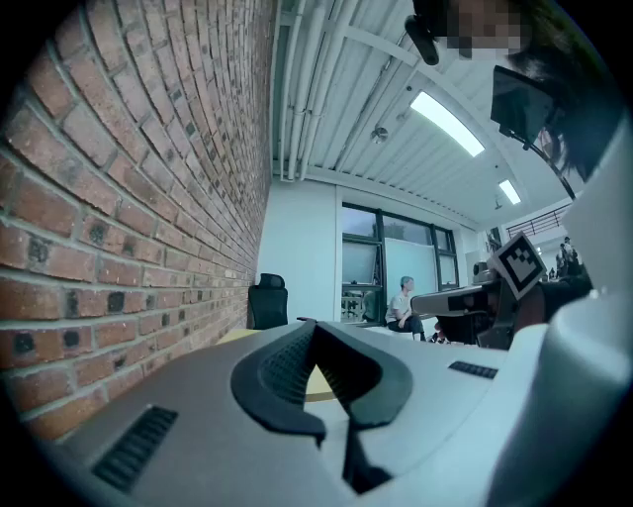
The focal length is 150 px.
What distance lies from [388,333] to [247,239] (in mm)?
2342

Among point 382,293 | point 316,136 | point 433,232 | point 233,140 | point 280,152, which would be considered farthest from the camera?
point 433,232

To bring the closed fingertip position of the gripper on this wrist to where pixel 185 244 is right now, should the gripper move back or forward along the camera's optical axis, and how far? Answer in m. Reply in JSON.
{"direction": "forward", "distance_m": 0.285}

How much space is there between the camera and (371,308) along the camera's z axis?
8.213 feet

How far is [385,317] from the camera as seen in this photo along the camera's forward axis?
2.226m

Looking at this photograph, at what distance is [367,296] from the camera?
2.527 metres

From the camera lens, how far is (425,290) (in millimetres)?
2772

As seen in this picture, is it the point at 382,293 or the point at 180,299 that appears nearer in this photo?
the point at 180,299

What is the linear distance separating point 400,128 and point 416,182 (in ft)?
4.262

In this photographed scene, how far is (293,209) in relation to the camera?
2.137 metres

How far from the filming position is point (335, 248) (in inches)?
84.61

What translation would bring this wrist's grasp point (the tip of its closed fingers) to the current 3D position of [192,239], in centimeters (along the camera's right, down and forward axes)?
(-43.2, -9.2, 32.4)

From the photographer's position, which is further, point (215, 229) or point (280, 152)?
point (280, 152)

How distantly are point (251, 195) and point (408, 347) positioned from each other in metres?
1.337

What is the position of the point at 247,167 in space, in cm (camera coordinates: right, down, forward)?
(-46.2, -57.2, 91.0)

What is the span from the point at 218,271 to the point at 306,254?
1.395 metres

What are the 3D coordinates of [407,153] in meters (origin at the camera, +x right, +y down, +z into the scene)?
(1.395, -1.439, 1.787)

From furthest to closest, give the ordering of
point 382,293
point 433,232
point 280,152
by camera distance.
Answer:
point 433,232 > point 382,293 > point 280,152

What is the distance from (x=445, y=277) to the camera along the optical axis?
3005 millimetres

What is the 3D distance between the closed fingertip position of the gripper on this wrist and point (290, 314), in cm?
187.2

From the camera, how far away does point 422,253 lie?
2976mm

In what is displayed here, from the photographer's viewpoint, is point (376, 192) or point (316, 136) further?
point (376, 192)

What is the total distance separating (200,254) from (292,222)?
5.407ft

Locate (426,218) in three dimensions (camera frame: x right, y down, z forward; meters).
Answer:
(2.699, -0.768, 3.058)

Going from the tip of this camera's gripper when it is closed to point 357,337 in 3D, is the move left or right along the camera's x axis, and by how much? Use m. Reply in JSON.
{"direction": "right", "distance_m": 0.018}

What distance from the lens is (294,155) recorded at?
159.7cm

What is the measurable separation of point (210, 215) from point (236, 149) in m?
0.413
